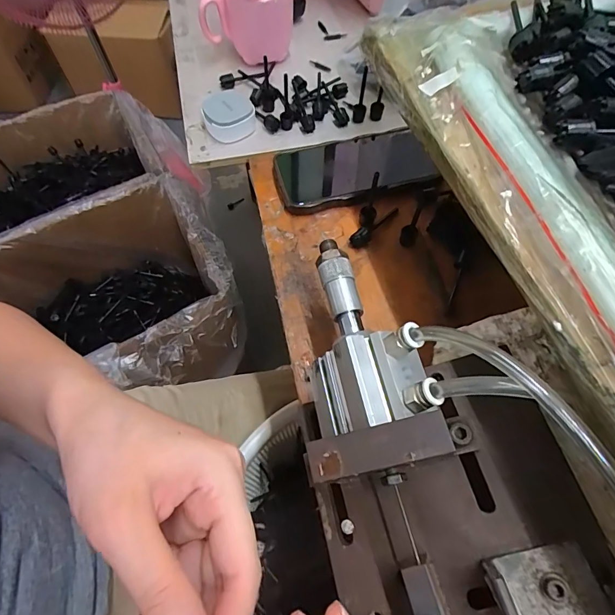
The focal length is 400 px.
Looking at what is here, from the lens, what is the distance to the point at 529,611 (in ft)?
0.701

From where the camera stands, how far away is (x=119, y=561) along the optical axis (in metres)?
0.144

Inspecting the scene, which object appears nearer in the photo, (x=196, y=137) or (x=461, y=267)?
(x=461, y=267)

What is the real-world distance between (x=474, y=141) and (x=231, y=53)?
0.402 m

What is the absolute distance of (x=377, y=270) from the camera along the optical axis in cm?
36.3

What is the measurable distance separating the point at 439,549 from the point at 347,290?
16.0 cm

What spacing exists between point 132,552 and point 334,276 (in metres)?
0.187

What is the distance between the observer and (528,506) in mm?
234

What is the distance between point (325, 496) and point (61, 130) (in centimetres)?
100.0

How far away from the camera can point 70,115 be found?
0.851 meters

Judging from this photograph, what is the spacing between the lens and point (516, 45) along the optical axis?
252mm

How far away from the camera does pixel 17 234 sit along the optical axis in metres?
0.685

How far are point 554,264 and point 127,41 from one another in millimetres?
1412

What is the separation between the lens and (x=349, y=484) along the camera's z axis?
0.860 ft

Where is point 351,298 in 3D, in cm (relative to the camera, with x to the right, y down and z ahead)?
(3.0, -0.6, 26.9)

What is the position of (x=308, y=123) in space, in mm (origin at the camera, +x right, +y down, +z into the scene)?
(0, -208, 435)

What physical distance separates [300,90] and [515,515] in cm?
45.4

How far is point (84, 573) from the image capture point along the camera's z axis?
1.030ft

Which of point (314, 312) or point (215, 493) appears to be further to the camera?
point (314, 312)

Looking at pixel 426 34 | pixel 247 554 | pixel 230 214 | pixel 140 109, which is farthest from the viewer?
pixel 230 214

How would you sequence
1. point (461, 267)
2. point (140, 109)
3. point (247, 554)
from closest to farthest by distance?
point (247, 554)
point (461, 267)
point (140, 109)

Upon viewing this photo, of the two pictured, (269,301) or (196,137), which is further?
(269,301)

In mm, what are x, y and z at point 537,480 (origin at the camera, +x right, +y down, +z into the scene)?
(130, 98, 237)
